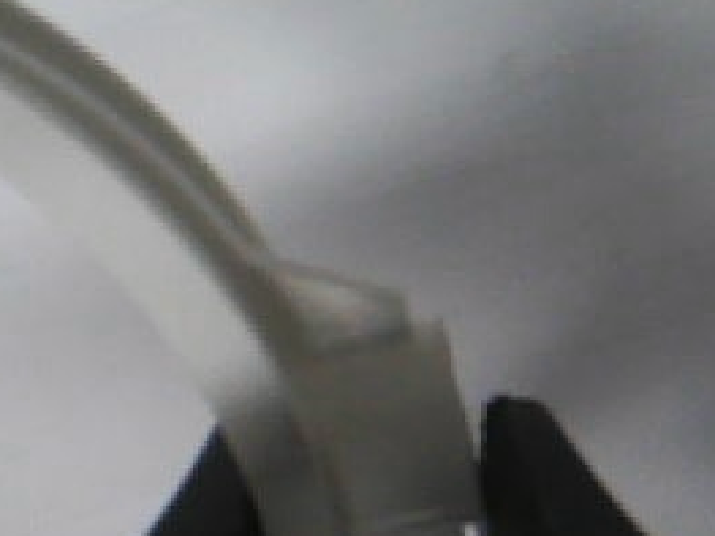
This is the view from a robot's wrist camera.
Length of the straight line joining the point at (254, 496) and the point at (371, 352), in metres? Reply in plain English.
Around 0.020 meters, point to point.
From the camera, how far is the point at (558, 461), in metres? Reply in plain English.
0.100 meters or so.
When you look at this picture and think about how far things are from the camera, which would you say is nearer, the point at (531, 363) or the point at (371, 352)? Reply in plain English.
The point at (371, 352) is the nearer one.
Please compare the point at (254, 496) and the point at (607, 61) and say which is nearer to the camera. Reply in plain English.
The point at (254, 496) is the nearer one.
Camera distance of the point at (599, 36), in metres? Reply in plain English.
0.197 meters.
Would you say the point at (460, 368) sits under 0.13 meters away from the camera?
No
